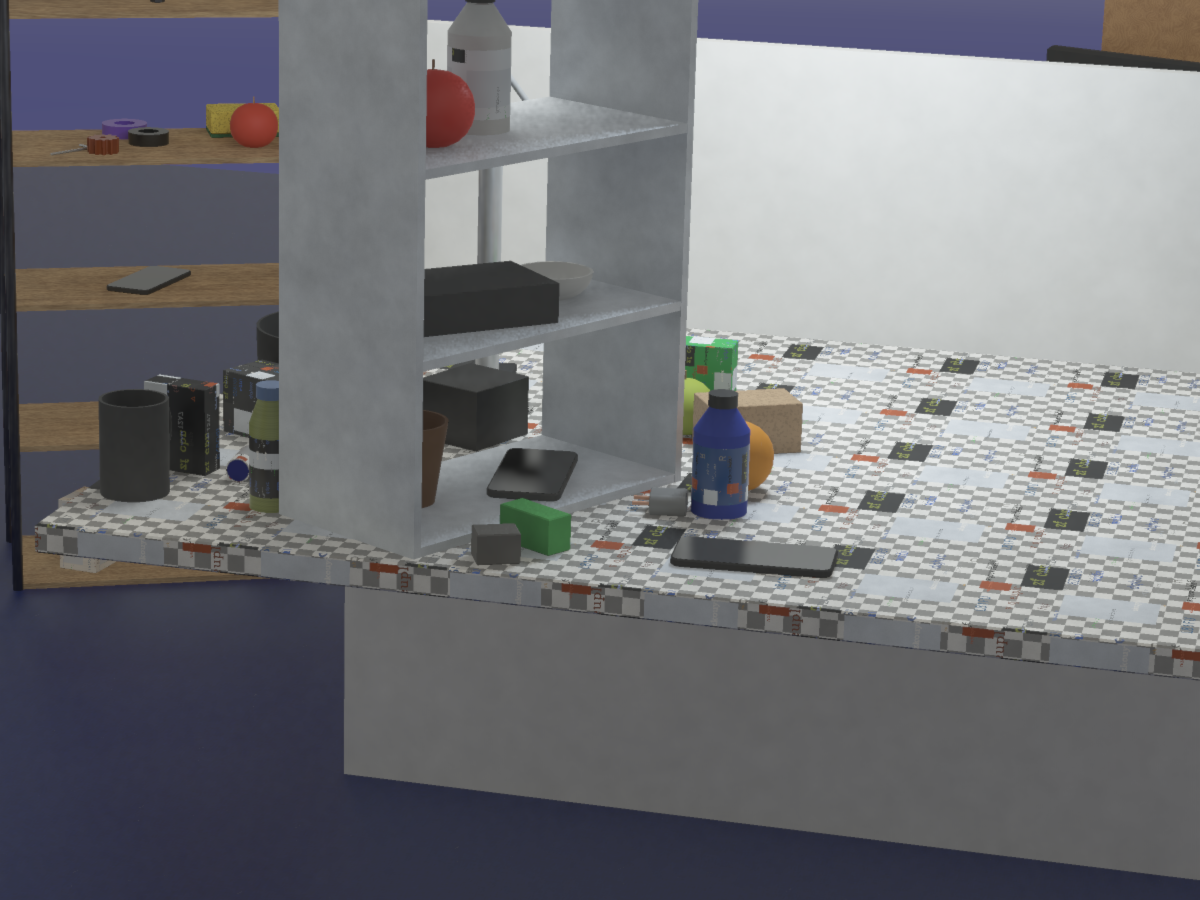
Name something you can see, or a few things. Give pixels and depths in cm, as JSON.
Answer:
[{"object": "bottle", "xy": [264, 449], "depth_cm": 318.8}, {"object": "mug", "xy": [134, 445], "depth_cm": 321.1}]

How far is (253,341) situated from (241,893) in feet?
8.70

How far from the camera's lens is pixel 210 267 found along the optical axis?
200.13 inches

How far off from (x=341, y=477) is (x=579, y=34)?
0.55 meters

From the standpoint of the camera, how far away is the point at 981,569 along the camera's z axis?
3097 mm

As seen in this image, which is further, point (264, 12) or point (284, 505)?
point (264, 12)

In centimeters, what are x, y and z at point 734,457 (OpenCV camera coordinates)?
(13.5, 0.8, 321.1)

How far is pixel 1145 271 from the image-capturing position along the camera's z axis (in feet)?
12.52

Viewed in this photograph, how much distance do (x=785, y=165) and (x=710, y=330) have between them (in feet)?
0.75

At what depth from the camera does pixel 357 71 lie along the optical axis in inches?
118.19

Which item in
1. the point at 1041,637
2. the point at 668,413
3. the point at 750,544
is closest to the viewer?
the point at 1041,637

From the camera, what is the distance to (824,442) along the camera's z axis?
350.4 centimetres

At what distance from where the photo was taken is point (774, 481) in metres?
3.36

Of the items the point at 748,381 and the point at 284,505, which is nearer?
the point at 284,505

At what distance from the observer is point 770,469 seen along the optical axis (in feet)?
10.84

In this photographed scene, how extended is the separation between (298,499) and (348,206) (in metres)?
0.32

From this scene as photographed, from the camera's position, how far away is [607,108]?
330.6 centimetres

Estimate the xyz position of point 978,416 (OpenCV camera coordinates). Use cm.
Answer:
(42.8, -3.8, 362.2)
